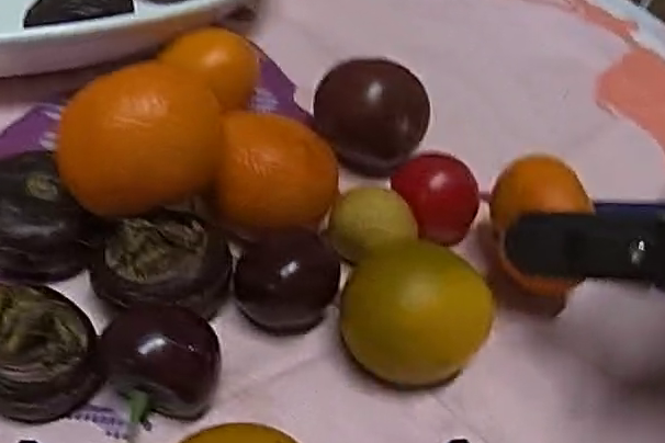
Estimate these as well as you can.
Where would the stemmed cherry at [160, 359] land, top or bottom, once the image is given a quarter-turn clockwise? Top
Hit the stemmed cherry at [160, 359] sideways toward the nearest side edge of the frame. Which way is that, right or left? Left
